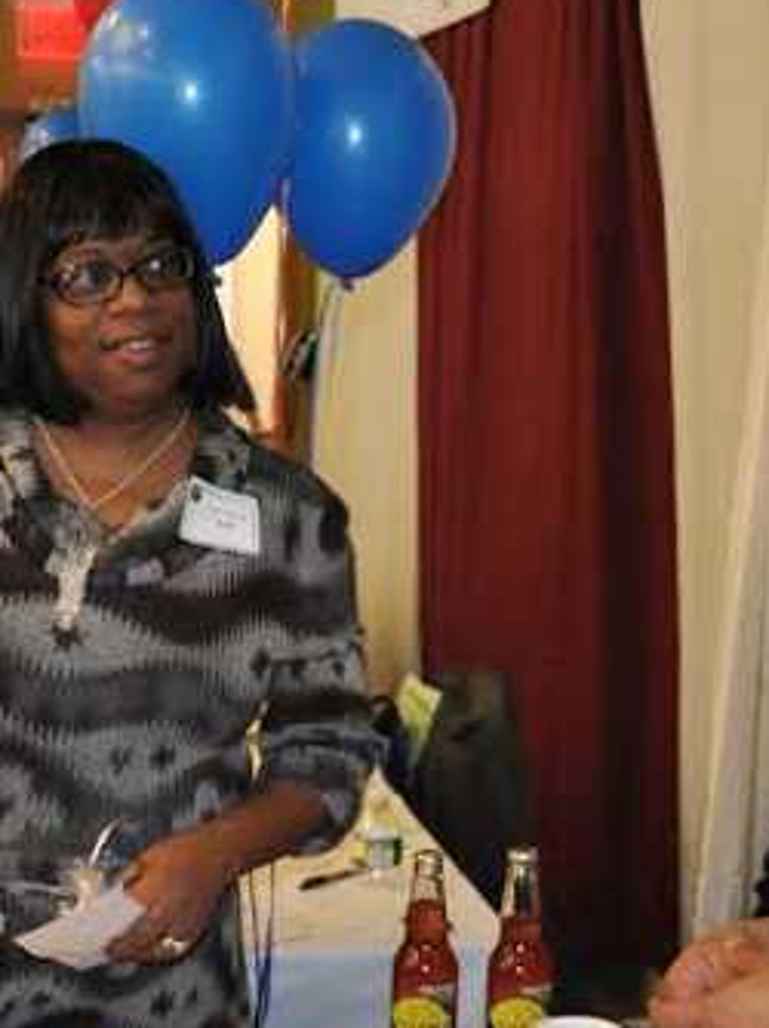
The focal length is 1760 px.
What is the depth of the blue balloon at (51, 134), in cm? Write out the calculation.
Edges: (17, 145), (77, 118)
Actual span ≈ 12.8 cm
Span in pixels = √((77 - 17)² + (145 - 118)²) = 66 px
Depth = focal length × actual span / span in pixels = 1760 × 12.8 / 66 = 341.3 cm
